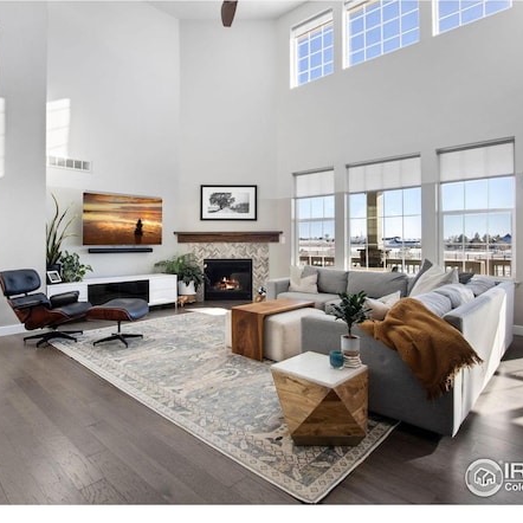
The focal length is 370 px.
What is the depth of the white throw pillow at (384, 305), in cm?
240.4
